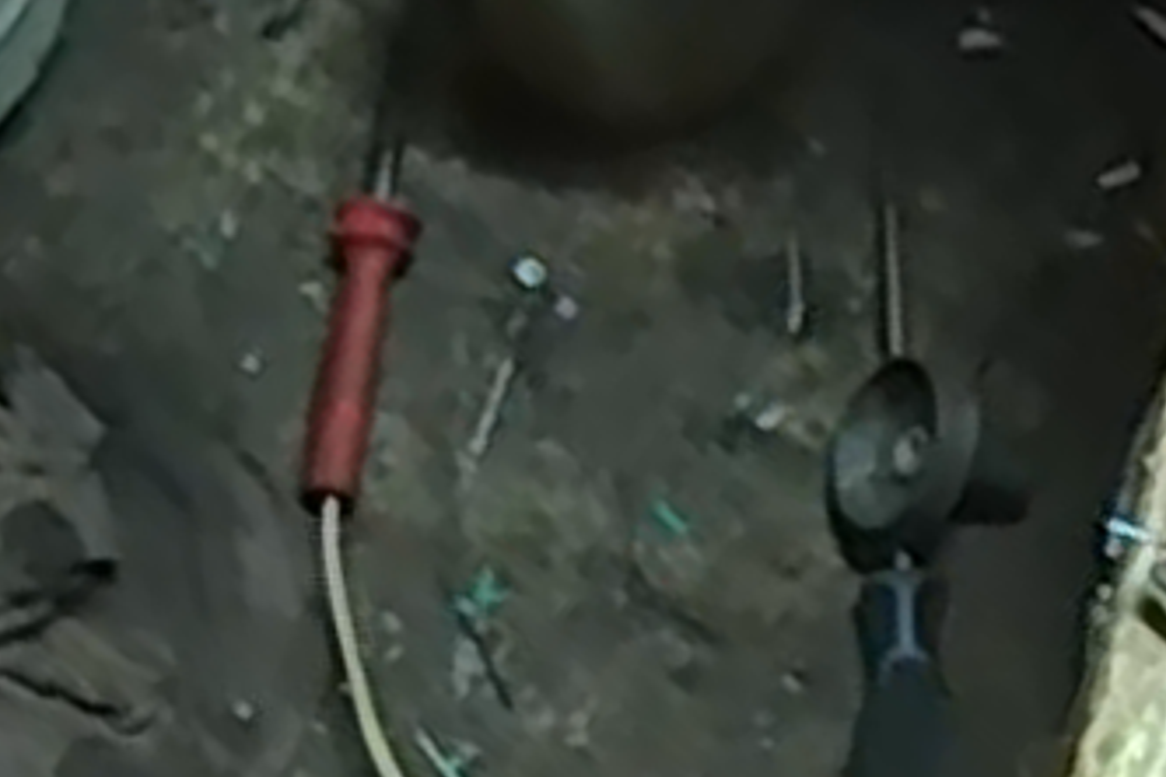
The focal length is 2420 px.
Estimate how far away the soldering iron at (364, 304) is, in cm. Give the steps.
Edges: (404, 56), (304, 504)
True size across the view ≈ 16.4 cm
Apparent size = sqrt((404 - 304)^2 + (504 - 56)^2) = 459 px
Distance from the camera = focal length * true size / apparent size = 2420 * 16.4 / 459 = 86.5 cm
